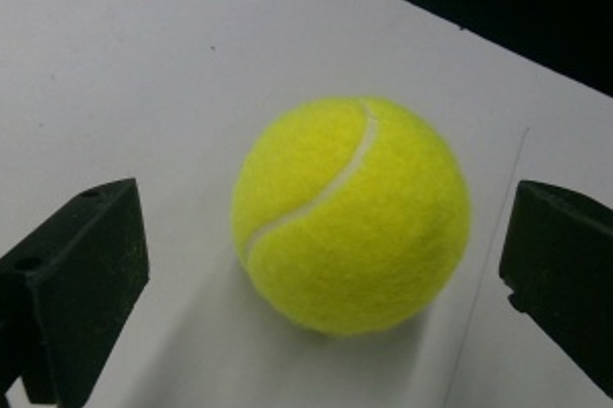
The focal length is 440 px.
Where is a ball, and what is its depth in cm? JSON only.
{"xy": [352, 214], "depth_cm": 9.7}
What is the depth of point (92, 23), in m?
0.20
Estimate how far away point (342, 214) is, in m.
0.10
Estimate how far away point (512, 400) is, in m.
0.15
